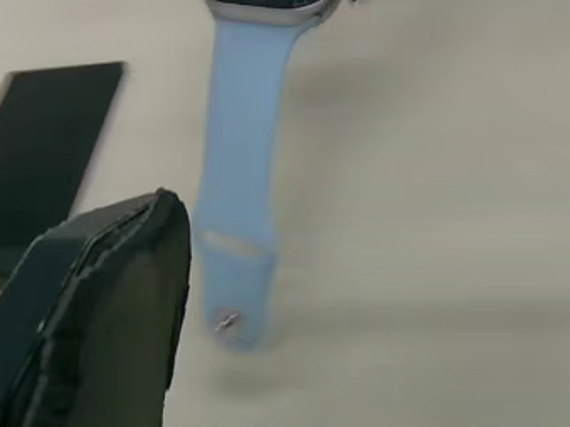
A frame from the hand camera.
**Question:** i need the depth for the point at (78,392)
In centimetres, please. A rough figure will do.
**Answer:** 6 centimetres

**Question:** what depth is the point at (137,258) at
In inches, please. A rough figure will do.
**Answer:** 3 inches

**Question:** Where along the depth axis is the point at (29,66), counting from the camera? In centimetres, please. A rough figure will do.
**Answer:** 30 centimetres

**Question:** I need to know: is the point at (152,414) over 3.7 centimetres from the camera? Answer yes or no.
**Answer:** yes

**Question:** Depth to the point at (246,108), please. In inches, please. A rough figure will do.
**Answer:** 6 inches

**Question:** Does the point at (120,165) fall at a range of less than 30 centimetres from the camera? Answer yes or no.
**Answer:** yes

